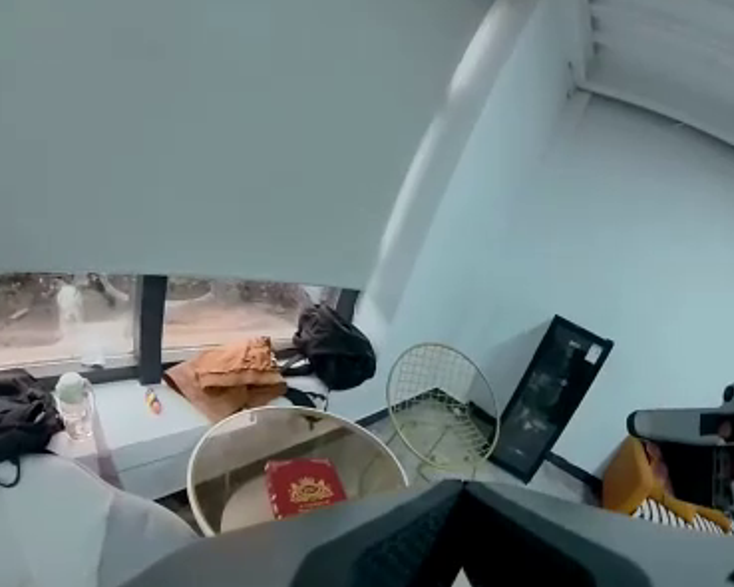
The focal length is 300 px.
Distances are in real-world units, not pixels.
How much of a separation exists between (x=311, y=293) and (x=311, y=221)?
0.59 m

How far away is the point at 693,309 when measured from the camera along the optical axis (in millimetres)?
1223

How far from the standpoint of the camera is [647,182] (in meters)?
1.48

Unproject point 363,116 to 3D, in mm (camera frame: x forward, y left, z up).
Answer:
(1108, 43, 672)

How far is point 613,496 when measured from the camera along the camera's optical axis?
1.13 m

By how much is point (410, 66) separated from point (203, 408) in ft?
4.85

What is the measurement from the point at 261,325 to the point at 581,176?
229.4cm

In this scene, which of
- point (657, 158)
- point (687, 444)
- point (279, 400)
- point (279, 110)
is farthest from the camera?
point (657, 158)

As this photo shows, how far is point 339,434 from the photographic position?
102.7cm

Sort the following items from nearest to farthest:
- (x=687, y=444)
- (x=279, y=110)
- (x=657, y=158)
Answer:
(x=687, y=444) < (x=279, y=110) < (x=657, y=158)

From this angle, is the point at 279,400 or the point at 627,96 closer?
the point at 279,400

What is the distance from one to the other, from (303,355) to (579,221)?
1.99 m

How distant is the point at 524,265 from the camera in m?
1.99

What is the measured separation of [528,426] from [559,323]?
687 millimetres

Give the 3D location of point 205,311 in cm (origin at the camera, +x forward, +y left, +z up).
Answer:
(132.5, 70.9, -6.3)

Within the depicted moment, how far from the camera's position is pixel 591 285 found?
1694 millimetres

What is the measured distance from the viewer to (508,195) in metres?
1.81

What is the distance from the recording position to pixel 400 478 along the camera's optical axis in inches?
31.76

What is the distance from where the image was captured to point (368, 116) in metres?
1.13

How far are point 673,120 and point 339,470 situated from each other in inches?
120.54

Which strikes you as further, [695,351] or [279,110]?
[695,351]

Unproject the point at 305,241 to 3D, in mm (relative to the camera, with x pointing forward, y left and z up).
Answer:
(1181, 235, 196)

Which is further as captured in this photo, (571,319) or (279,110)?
(571,319)
